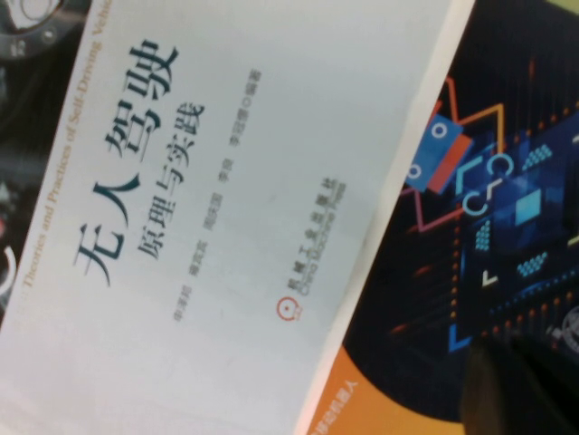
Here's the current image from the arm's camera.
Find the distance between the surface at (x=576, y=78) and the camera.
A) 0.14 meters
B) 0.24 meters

A

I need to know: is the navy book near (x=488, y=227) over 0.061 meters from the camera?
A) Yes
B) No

A

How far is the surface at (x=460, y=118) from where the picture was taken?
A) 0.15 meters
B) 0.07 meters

A

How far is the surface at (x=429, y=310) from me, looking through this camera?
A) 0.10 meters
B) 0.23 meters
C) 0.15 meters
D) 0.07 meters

C

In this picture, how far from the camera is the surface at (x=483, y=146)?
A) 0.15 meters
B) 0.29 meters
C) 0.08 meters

A

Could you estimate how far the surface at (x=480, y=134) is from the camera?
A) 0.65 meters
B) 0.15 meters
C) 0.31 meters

B

